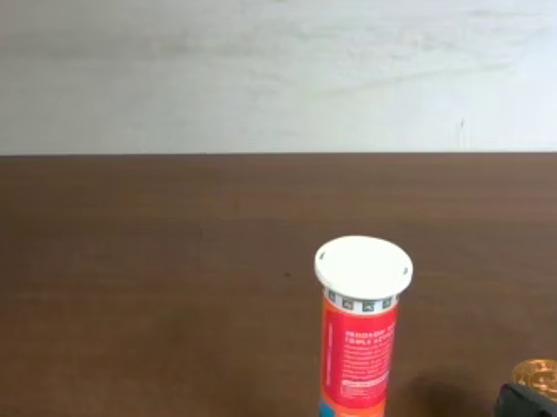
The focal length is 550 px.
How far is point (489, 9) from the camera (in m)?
0.525
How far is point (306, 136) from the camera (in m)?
0.615
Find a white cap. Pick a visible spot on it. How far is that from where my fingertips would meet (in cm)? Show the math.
Where the fingertips would meet: pixel (226, 416), depth ~ 9.5 cm
White cap: pixel (361, 265), depth ~ 18.8 cm
Forward = object depth - fingertip depth = 18.8 - 9.5 = 9.3 cm
Right of the fingertips ~ 4.5 cm
Down from the fingertips ~ -1.9 cm
Straight-line distance = sqrt(forward**2 + right**2 + down**2) = sqrt(9.3**2 + 4.5**2 + (-1.9)**2) = 10.5 cm
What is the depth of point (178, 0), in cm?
56.1
